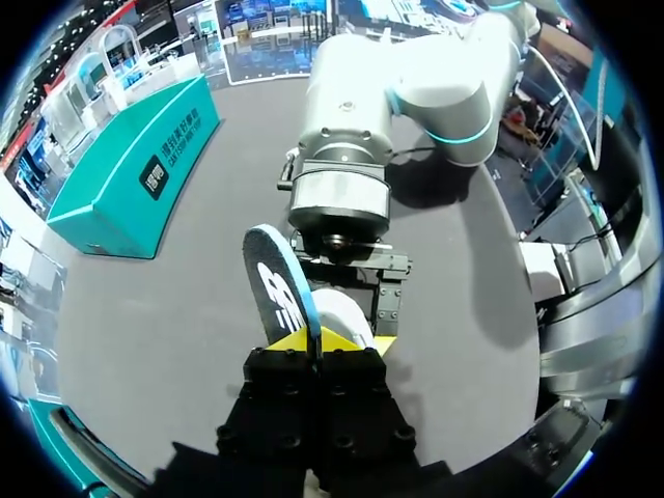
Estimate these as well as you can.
- which is nearer, pixel x=397, y=184 or pixel x=335, y=267
(A) pixel x=335, y=267 (B) pixel x=397, y=184
- (A)
- Along the viewing direction, how far away is pixel x=445, y=198?
(A) 7.1 inches (B) 21.5 inches (C) 12.4 inches
- (C)
- camera to pixel x=323, y=123 distance pls
(A) 6.6 inches (B) 0.7 inches (C) 3.2 inches (D) 1.5 inches
- (A)
- Find the distance between pixel x=425, y=95 and the camera.
(A) 4.0 inches (B) 6.0 inches (C) 8.9 inches
- (B)
- Measure pixel x=445, y=198 to pixel x=335, y=267, straight line.
(A) 8.6 inches (B) 13.5 inches
- (A)
- depth of pixel x=370, y=266
(A) 13.9 inches (B) 3.5 inches (C) 7.0 inches (D) 27.6 inches
- (C)
